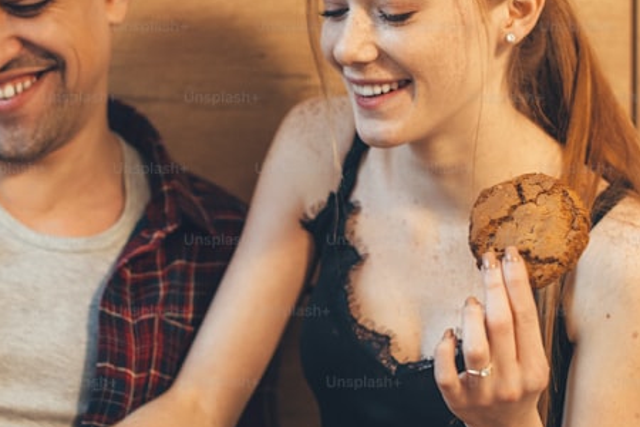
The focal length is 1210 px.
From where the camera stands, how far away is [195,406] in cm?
116

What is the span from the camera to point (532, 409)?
0.90 m

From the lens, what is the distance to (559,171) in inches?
44.0

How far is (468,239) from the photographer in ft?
3.46

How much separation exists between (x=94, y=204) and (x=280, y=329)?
254 millimetres

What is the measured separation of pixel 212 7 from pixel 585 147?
446 millimetres

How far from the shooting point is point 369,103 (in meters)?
1.06

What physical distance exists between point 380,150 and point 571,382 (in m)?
0.30

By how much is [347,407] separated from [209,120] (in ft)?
1.30

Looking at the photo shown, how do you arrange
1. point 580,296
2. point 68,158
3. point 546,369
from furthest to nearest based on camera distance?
point 68,158, point 580,296, point 546,369

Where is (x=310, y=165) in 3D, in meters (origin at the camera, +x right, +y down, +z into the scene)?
(-0.01, -0.05, 1.23)

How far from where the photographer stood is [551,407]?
1.10 m

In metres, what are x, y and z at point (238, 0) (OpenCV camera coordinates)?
(-0.09, -0.23, 1.33)

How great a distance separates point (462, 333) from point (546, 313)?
20 centimetres

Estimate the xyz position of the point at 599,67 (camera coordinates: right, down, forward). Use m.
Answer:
(0.26, -0.14, 1.16)

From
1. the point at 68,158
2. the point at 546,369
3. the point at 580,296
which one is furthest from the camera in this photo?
the point at 68,158

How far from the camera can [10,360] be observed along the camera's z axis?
118cm

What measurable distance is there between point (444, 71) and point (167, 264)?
0.38 metres

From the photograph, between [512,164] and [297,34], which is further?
[297,34]

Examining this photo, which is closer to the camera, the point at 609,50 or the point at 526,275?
the point at 526,275

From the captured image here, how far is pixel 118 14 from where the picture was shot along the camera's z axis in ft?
4.18

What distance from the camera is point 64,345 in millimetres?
1200

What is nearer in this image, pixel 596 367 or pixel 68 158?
pixel 596 367
